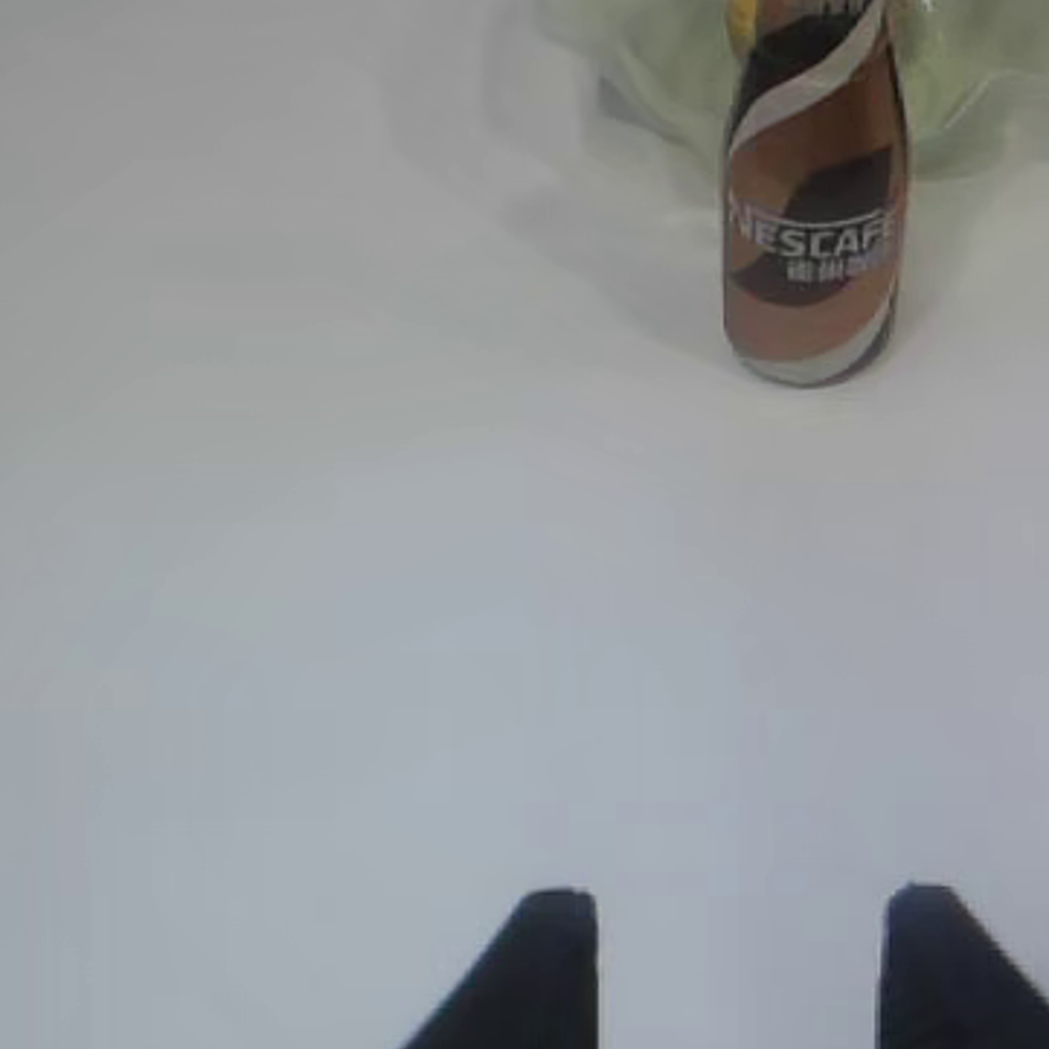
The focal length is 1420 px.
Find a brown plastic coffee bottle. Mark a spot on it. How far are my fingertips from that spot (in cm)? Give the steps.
Where the fingertips would meet: at (738, 992), depth ≈ 12.0 cm
Brown plastic coffee bottle: at (815, 169), depth ≈ 40.7 cm
Ahead = object depth − fingertip depth = 40.7 − 12.0 = 28.7 cm
Right of the fingertips ≈ 2.7 cm
Down from the fingertips ≈ -15.8 cm
Straight-line distance = √(ahead² + right² + down²) = √(28.7² + 2.7² + (-15.8)²) = 32.9 cm
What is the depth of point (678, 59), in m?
0.584
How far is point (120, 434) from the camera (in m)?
0.463
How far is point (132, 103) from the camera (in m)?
0.576
